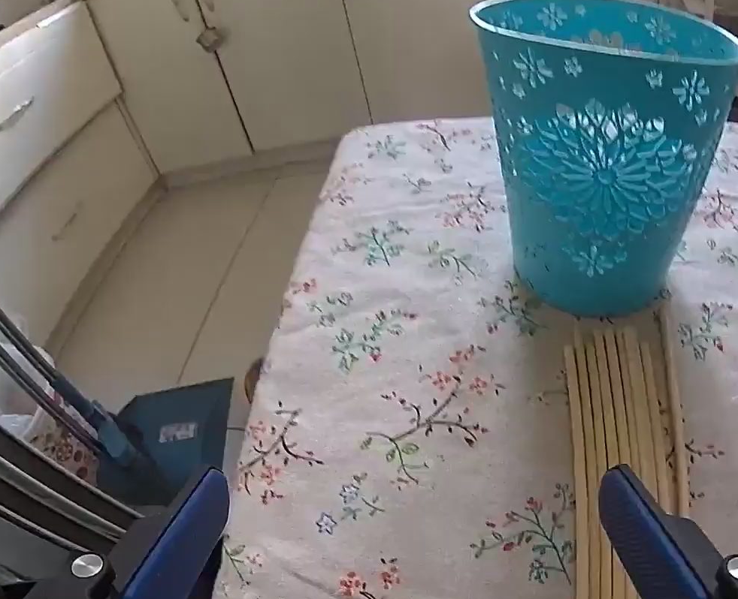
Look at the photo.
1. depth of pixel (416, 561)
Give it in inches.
~7 inches.
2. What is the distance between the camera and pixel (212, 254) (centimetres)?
~114 centimetres.
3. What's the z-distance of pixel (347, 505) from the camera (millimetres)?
~200 millimetres.
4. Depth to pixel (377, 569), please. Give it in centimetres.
~17 centimetres.
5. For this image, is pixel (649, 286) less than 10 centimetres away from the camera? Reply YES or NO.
NO.
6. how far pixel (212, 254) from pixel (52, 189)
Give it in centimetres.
~49 centimetres.
